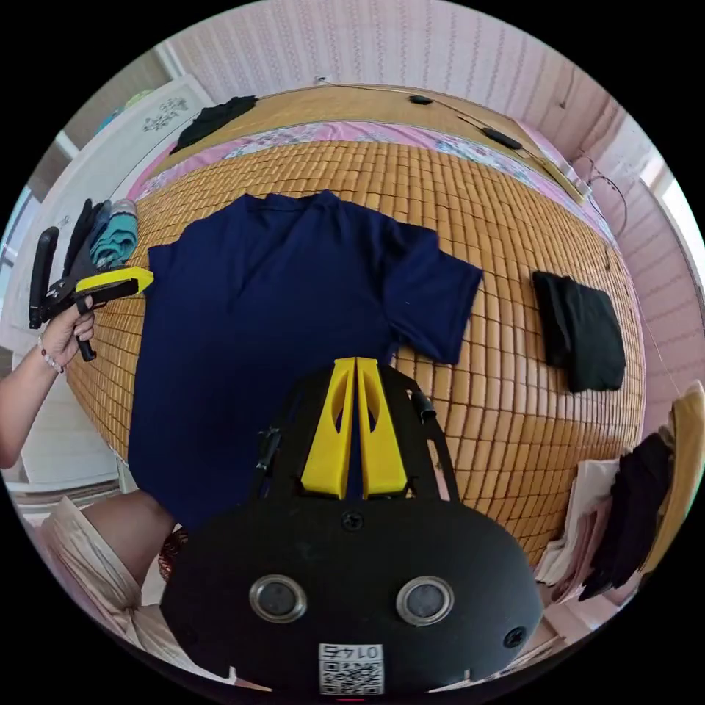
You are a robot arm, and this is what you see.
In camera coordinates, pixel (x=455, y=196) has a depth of 282 millimeters.
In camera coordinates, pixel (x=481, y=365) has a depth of 232 millimeters.
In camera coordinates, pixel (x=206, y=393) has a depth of 238 millimeters.
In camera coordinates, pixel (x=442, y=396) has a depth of 228 millimeters.
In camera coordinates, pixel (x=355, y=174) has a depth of 298 millimeters.
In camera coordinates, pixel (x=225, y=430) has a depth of 226 millimeters.
